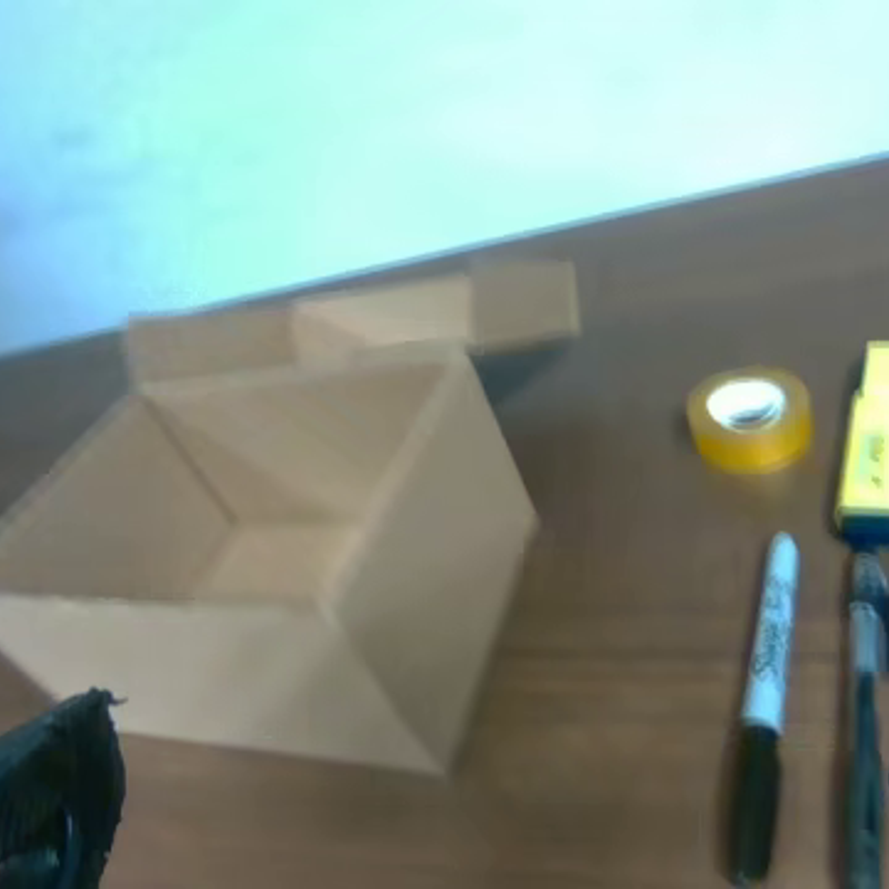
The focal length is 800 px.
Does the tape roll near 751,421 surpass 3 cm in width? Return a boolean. true
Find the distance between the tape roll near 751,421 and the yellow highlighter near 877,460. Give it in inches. 2.5 in
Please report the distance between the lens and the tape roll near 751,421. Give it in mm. 379 mm
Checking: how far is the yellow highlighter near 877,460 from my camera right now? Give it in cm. 33.2 cm
